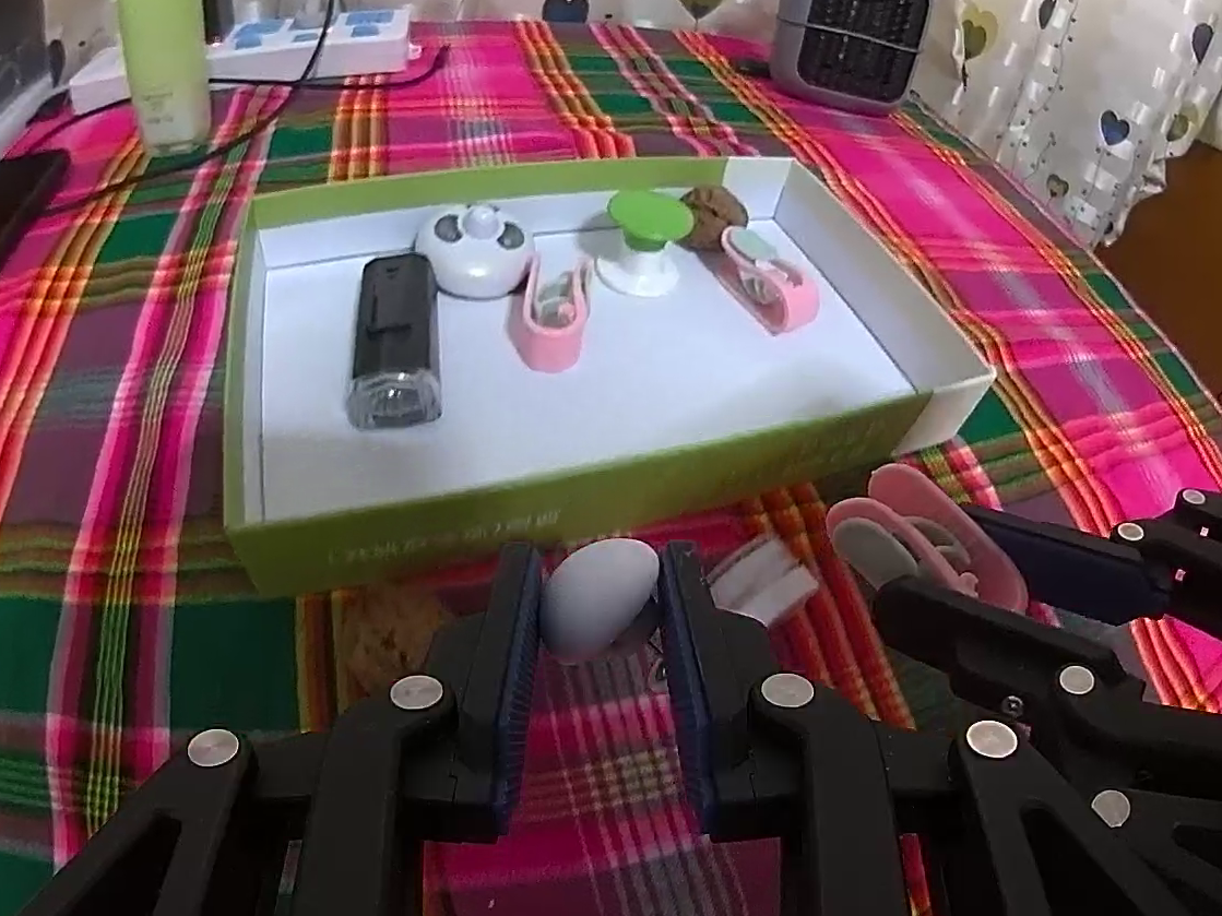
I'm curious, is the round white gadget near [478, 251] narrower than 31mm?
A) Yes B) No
B) No
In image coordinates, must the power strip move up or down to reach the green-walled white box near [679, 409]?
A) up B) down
B) down
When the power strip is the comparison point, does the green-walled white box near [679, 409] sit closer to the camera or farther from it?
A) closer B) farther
A) closer
